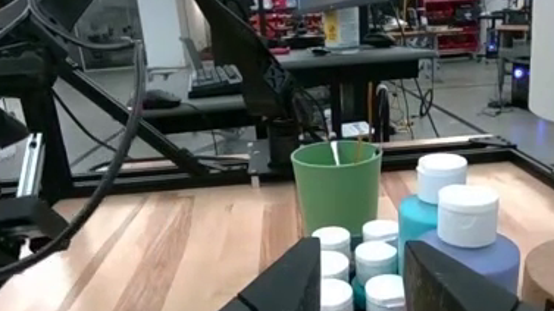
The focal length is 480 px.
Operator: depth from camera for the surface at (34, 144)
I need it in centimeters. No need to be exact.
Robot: 74 cm.
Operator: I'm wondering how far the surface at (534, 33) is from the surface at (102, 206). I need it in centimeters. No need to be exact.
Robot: 61 cm.
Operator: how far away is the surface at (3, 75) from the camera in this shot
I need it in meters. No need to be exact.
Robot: 0.39 m.
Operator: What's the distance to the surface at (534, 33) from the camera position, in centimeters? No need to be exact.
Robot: 33 cm.
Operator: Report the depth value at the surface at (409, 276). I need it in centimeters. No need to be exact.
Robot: 10 cm.
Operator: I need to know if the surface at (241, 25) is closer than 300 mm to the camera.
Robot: No.
